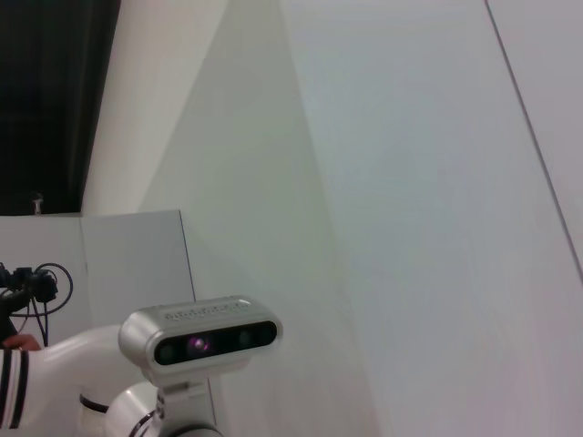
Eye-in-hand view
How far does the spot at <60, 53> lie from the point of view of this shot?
About 15 feet.
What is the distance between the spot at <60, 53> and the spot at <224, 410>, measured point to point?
Around 12 feet, point to point.
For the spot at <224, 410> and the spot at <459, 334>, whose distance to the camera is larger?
The spot at <224, 410> lies farther out.
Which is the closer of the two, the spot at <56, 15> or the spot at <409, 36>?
That's the spot at <409, 36>.
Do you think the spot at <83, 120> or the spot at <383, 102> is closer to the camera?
The spot at <383, 102> is nearer the lens.
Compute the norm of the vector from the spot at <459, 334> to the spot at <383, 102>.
About 1 foot, straight-line.
